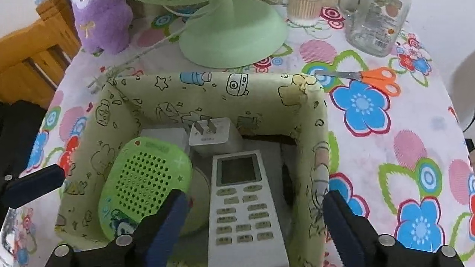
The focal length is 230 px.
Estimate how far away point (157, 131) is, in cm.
21.1
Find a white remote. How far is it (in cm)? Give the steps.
Location: (245, 207)
Edges: (209, 219), (277, 212)
Apparent size = sqrt((277 - 209)^2 + (219 - 212)^2) = 68 px
Real size: about 4.4 cm
Distance = focal length * real size / apparent size = 230 * 4.4 / 68 = 14.9 cm
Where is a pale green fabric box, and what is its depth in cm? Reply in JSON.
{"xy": [219, 87], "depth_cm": 18.0}
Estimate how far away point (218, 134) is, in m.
0.20
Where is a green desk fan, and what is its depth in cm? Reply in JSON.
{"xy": [234, 35], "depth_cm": 31.4}
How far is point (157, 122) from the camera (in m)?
0.22
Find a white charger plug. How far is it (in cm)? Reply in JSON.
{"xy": [215, 136], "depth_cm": 20.0}
